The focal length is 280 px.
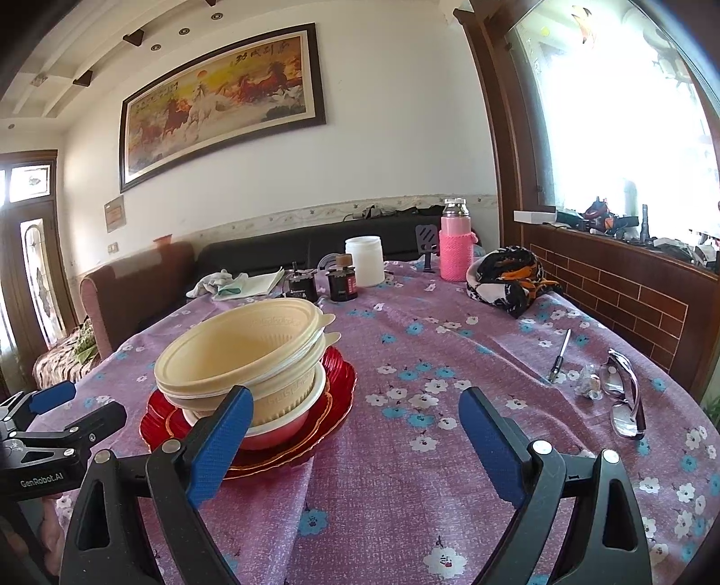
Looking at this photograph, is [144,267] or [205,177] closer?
[144,267]

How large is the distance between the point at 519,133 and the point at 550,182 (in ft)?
1.08

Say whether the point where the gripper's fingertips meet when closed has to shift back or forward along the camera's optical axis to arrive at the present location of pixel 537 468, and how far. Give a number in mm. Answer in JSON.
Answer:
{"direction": "back", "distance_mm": 74}

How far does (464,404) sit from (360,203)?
181.9 cm

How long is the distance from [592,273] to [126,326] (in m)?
2.18

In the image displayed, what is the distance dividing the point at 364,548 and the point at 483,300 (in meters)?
0.43

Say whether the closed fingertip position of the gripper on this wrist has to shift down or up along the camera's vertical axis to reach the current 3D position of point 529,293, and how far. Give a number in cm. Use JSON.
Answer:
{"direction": "up", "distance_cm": 6.5}

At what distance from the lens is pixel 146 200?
1.70 metres

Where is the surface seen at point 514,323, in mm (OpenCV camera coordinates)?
(243, 19, 375)

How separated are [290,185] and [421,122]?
1.01 meters

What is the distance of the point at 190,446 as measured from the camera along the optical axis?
6.4 cm

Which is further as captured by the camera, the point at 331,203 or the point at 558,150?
the point at 331,203

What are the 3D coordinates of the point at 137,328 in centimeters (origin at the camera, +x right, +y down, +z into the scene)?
(-124.2, 10.2, 121.5)

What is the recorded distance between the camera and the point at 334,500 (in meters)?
0.16

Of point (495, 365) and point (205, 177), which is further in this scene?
point (205, 177)

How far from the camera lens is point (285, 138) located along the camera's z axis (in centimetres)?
159.5

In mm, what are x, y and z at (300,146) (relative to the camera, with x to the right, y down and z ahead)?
(-375, -1121, 1618)

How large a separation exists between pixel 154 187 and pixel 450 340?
2462 millimetres

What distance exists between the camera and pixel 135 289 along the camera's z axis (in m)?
1.20

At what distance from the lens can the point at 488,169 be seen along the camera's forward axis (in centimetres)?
163.0

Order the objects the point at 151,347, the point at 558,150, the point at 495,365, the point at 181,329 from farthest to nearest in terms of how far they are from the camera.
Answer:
the point at 558,150
the point at 181,329
the point at 151,347
the point at 495,365

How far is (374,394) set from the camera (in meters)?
0.27

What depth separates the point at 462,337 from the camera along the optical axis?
332 mm

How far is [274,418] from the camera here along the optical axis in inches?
6.82

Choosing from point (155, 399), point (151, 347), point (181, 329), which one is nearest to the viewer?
point (155, 399)

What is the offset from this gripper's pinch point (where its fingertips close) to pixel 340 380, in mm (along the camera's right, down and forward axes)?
(-14, 27, 117)

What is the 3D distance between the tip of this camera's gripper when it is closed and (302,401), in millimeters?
77
